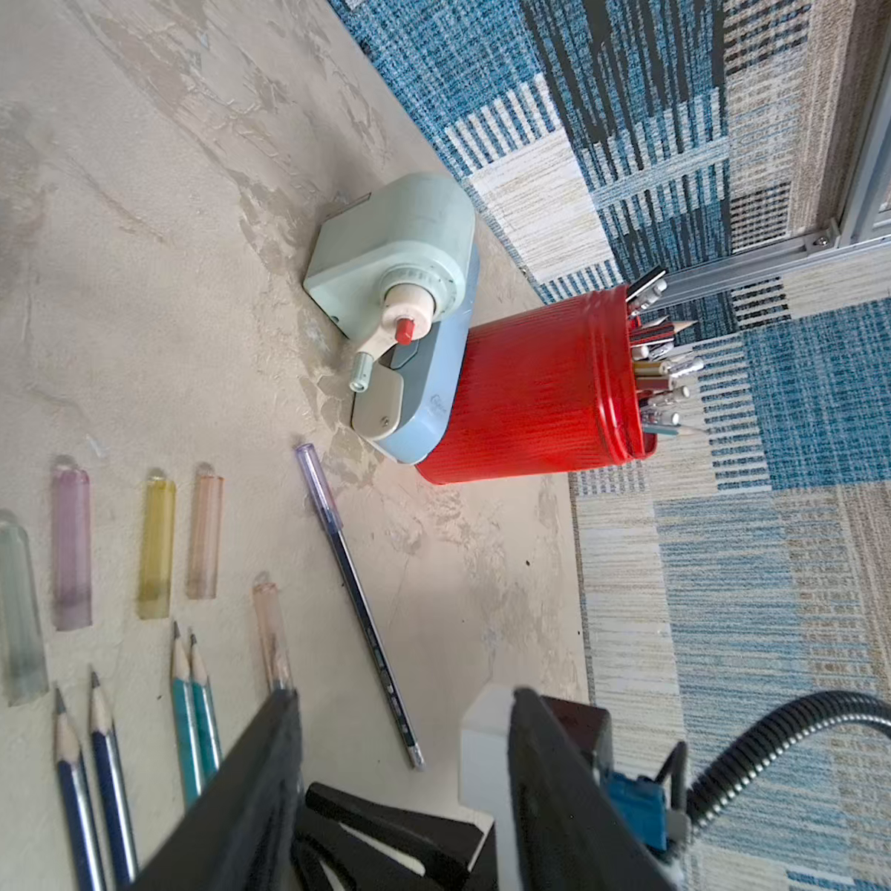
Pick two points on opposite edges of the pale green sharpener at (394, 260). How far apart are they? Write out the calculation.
Physical size ≈ 9.7 cm
Endpoints: (331, 318), (466, 196)
Size in the image = sqrt((466 - 331)^2 + (318 - 196)^2) = 182 px
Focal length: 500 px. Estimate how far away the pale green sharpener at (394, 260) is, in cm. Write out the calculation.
Depth = focal length * physical size / size in the image = 500 * 9.7 / 182 = 26.6 cm
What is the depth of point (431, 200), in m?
0.260
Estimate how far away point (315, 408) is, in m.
0.277
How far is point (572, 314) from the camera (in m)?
0.300
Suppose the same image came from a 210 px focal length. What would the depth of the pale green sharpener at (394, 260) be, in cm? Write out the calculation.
Depth = focal length * physical size / size in the image = 210 * 9.7 / 182 = 11.2 cm
